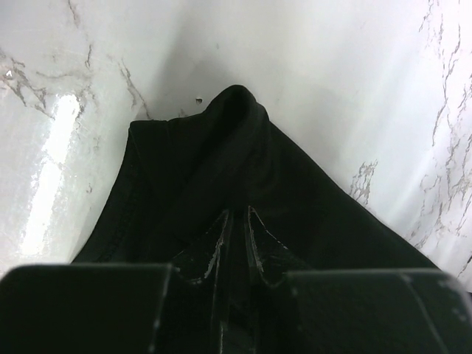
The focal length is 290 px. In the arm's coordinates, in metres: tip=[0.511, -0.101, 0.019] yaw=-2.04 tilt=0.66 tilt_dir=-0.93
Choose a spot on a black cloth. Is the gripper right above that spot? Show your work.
Black cloth: at (192, 167)
Where the gripper would land: (235, 211)
Error right in the image ≈ -0.022 m
Error up in the image ≈ 0.026 m
Image right, in the arm's axes = (cos(yaw), sin(yaw)) = (cos(-2.04), sin(-2.04)) = (-0.452, -0.892)
Image up, in the arm's axes = (-sin(yaw), cos(yaw)) = (0.892, -0.452)
Move = error right × image right + error up × image up = -0.022 × (-0.452, -0.892) + 0.026 × (0.892, -0.452) = (0.033, 0.008) m
Target = tip + move = (0.511, -0.101) + (0.033, 0.008) = (0.544, -0.093) m
Length of the move = √(0.033² + 0.008²) = 0.034 m
Lined up (within 0.02 m)? 0.034 ≥ 0.02, so no
